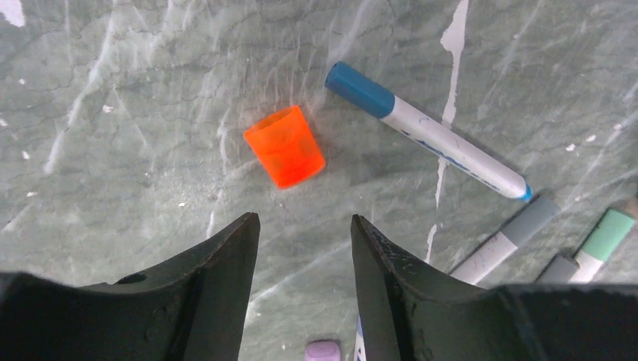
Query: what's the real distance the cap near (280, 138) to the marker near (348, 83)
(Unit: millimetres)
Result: 37 mm.
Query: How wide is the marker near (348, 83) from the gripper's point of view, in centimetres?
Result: 1.2 cm.
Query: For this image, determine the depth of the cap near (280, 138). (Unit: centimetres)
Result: 13.9 cm.
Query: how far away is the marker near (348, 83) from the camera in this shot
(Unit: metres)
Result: 0.136 m.
